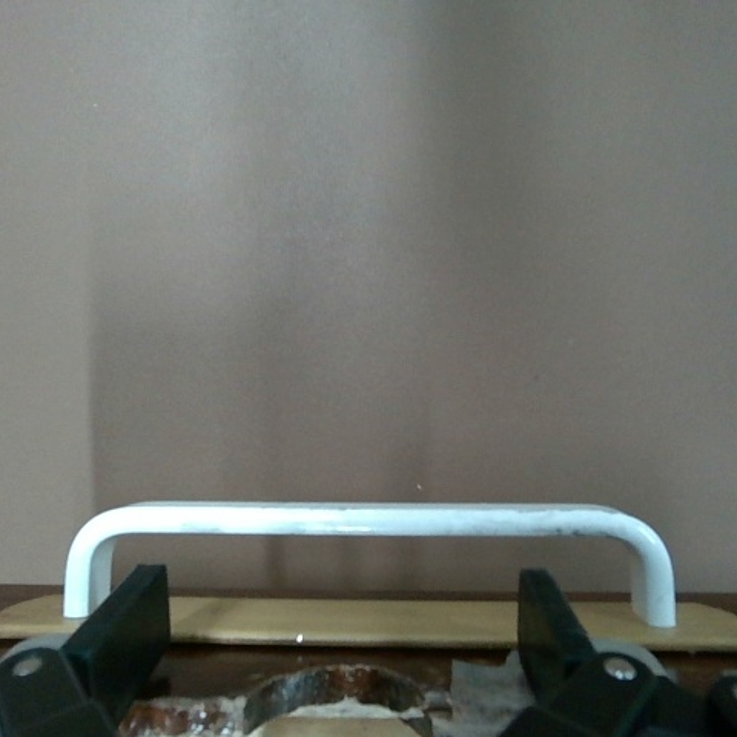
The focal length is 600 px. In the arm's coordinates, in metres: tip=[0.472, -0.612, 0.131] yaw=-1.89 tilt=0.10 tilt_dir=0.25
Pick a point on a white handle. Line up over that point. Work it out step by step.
White handle: pixel (369, 524)
Where the gripper would land: (343, 600)
Offset right in the image: about 0.008 m
Offset up in the image: about 0.023 m
Image right, in the arm's axes = (cos(yaw), sin(yaw)) = (cos(-1.89), sin(-1.89)) = (-0.314, -0.949)
Image up, in the arm's axes = (-sin(yaw), cos(yaw)) = (0.949, -0.314)
Move = offset right * image right + offset up * image up = 0.008 * (-0.314, -0.949) + 0.023 * (0.949, -0.314) = (0.019, -0.015) m
New position = tip + move = (0.472, -0.612) + (0.019, -0.015) = (0.491, -0.627) m
Distance to move = sqrt(0.019^2 + (-0.015)^2) = 0.024 m
Lined up already (within 0.02 m)? 0.024 >= 0.02, so no
